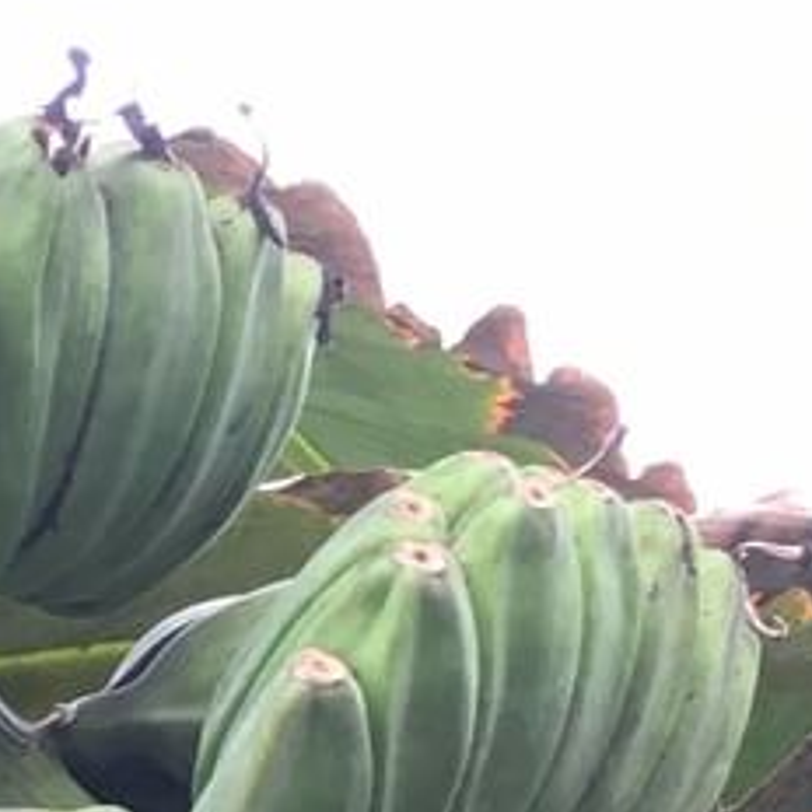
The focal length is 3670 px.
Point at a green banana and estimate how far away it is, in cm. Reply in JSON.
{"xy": [131, 372], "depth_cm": 117.7}
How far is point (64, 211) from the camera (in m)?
1.143
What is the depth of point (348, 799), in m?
1.051
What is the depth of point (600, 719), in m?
1.125
